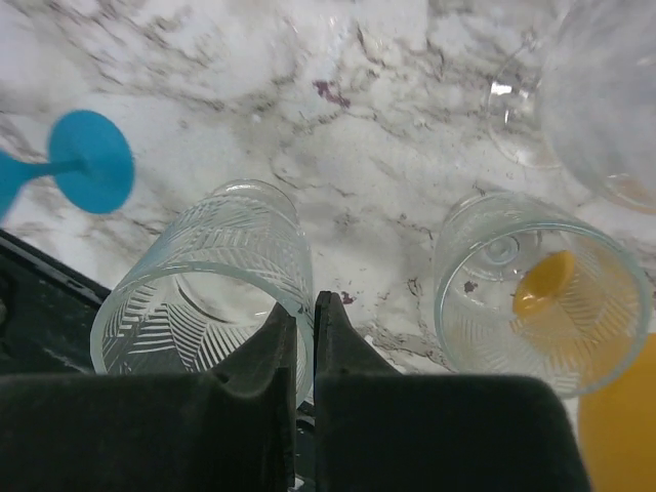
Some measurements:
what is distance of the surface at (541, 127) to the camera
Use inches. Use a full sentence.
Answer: The z-distance from the camera to the surface at (541, 127) is 8.6 in.
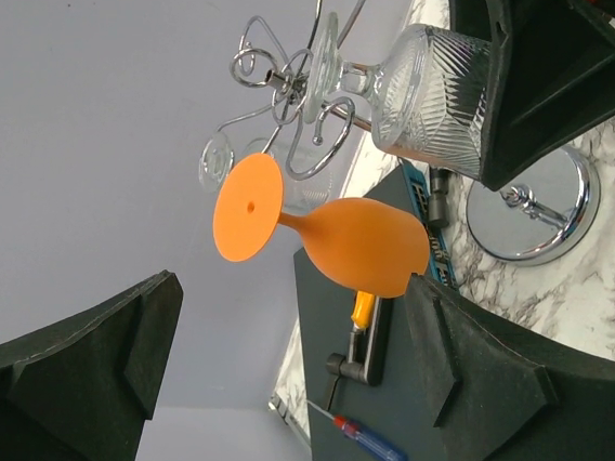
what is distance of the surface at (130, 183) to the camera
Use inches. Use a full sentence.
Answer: The z-distance from the camera to the surface at (130, 183) is 25.2 in.
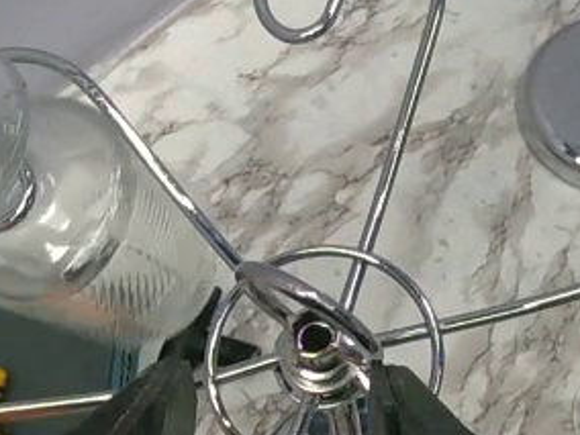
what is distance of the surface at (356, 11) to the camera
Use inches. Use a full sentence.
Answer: The z-distance from the camera to the surface at (356, 11) is 25.3 in.
